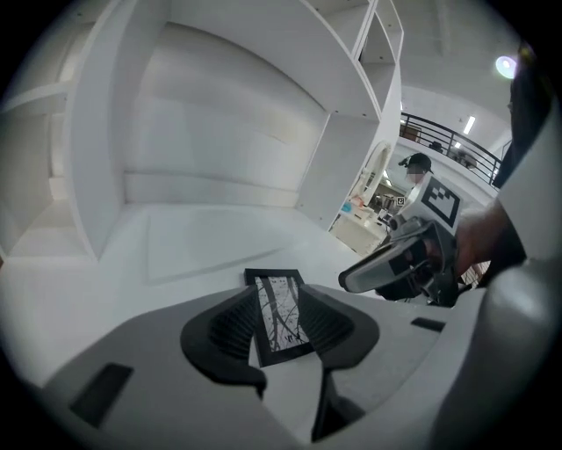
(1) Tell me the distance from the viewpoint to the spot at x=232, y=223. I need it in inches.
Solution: approx. 14.4 in
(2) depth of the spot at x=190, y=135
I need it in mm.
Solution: approx. 291 mm
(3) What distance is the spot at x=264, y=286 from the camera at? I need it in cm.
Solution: approx. 21.7 cm
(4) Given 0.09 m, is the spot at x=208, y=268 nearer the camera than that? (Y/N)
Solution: N
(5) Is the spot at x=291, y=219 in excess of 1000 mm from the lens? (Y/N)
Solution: N
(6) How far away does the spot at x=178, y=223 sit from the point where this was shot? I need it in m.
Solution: approx. 0.277 m
